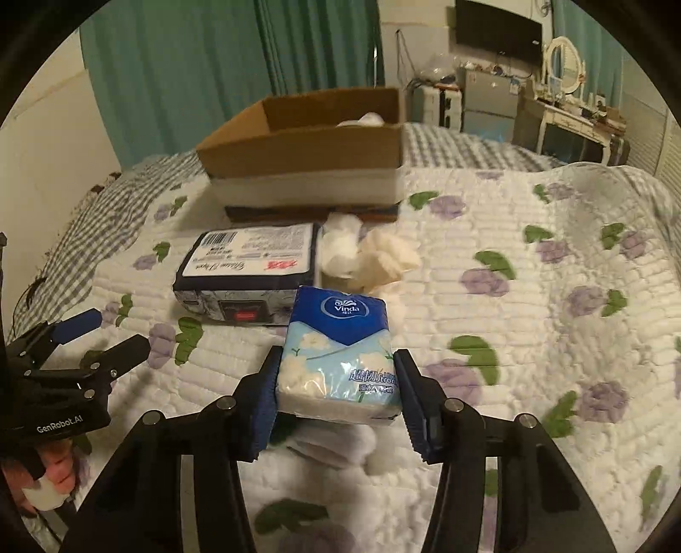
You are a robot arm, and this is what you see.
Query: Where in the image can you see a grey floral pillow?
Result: I'd need a view that shows the grey floral pillow, and this one doesn't.
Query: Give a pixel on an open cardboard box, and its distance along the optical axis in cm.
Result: column 306, row 143, 21.1 cm
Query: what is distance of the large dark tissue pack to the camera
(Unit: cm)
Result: 18.1 cm
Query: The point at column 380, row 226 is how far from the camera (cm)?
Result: 27.7 cm
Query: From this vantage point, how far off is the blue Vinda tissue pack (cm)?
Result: 10.9 cm
